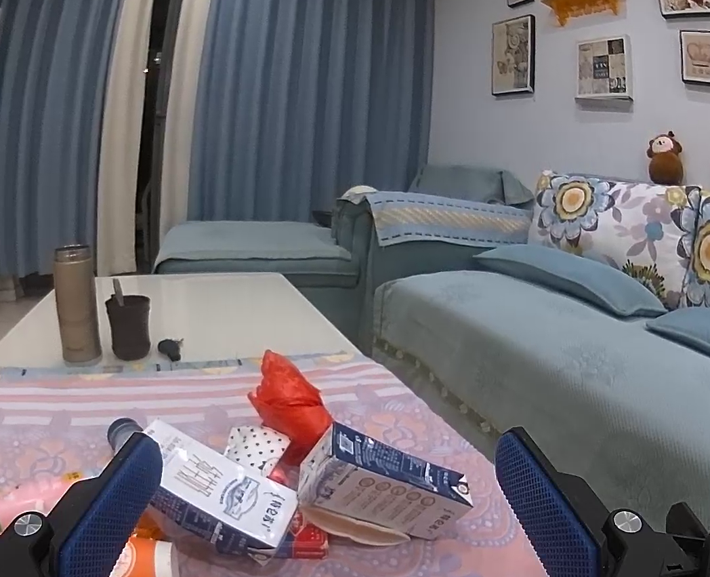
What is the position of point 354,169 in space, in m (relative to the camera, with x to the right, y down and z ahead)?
(0.003, -0.750, 2.555)

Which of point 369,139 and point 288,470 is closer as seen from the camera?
point 288,470

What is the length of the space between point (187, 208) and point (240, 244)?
92.3 centimetres

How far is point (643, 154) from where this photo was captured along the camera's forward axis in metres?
1.30

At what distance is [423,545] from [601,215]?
4.104 feet

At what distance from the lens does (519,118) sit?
192.8 centimetres

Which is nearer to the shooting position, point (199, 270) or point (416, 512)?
point (416, 512)

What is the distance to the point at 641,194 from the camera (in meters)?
1.08

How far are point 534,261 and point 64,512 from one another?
1318 millimetres

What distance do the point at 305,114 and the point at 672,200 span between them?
6.611 feet

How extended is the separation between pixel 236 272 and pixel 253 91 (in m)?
1.42

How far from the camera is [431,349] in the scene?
1086mm

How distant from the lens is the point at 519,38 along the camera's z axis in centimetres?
180.9

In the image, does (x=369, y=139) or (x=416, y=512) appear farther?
(x=369, y=139)

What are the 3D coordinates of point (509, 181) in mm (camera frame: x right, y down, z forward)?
(769, -540, 1941)

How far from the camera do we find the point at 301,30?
2.23 m

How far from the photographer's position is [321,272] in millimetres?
1476

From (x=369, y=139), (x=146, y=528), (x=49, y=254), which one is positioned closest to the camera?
(x=146, y=528)

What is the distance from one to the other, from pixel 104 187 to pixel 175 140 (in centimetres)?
48.8

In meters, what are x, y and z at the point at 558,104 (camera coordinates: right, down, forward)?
(0.968, -0.880, 1.674)

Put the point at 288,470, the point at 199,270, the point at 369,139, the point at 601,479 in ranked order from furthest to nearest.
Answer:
the point at 369,139, the point at 199,270, the point at 601,479, the point at 288,470

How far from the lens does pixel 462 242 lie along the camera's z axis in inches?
55.63

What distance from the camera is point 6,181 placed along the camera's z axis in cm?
173.5
